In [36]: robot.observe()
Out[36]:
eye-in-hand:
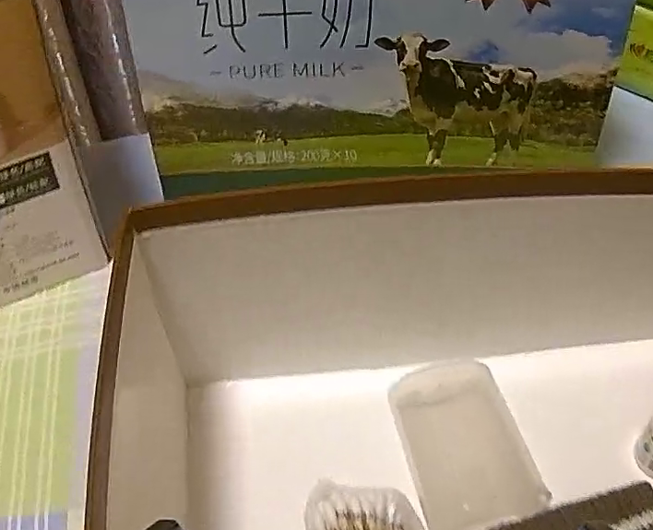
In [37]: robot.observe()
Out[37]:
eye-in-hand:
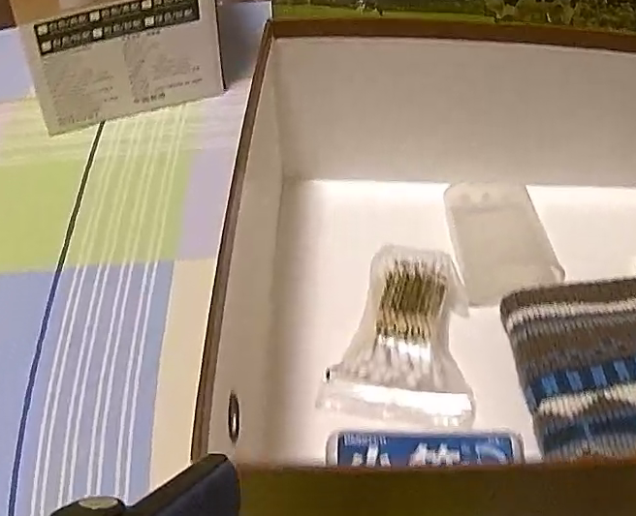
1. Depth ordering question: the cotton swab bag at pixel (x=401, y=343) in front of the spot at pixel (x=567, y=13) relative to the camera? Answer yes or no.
Yes
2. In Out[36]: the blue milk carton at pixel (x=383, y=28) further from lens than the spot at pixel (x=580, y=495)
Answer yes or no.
Yes
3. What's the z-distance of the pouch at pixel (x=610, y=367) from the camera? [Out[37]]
32.4 cm
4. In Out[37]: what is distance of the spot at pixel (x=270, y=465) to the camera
20.0 cm
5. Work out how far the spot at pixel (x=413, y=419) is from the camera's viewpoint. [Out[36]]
30.3 cm
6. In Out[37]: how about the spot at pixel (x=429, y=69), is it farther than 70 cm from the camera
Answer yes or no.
No
